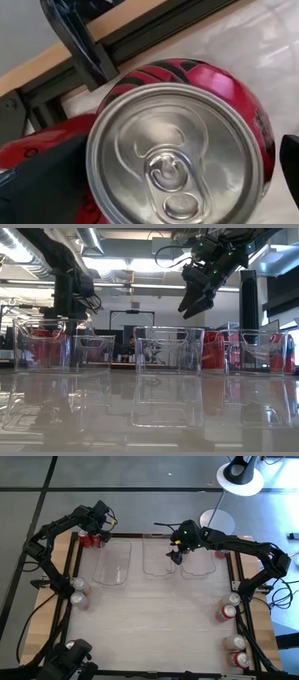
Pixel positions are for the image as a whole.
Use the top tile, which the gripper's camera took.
Tell me the distance from the camera to the frame rail at column 159, row 10. (Unit: inches) No need to be exact.
7 in or so.
is the spot at column 108, row 186 more distant from the lens than the spot at column 110, row 54
no
For this image, is the camera closer to the red soda can at column 185, row 156 or not, when compared with the spot at column 236, row 1?
yes
In the actual world, the frame rail at column 159, row 10 is how far from the red soda can at column 185, row 156? (Unit: inches) No need to be exact.
5 in or so.
What is the depth value of the spot at column 45, row 37? (Unit: inches) No need to be exact.
That's 41 in.
Report the depth value at the spot at column 27, row 87. (Unit: inches) No need to be exact.
8 in.
